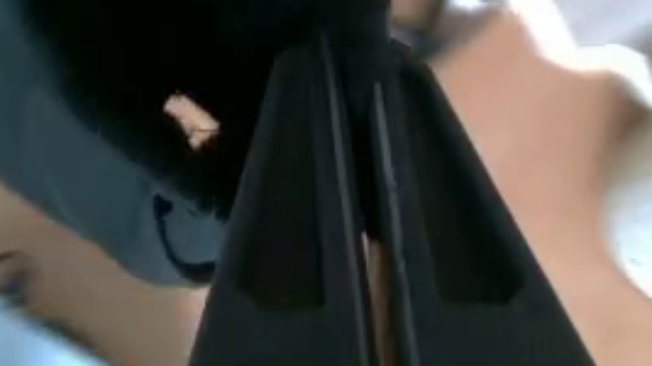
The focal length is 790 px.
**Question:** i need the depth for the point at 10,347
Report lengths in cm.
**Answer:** About 88.6 cm.

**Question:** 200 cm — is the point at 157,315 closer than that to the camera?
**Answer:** Yes.

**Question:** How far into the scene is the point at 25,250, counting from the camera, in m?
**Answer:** About 1.149 m.

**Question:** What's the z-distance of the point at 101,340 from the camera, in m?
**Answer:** About 1.150 m.

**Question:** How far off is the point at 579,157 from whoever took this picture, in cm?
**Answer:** About 135.1 cm.

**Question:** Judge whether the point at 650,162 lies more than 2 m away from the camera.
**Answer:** No.

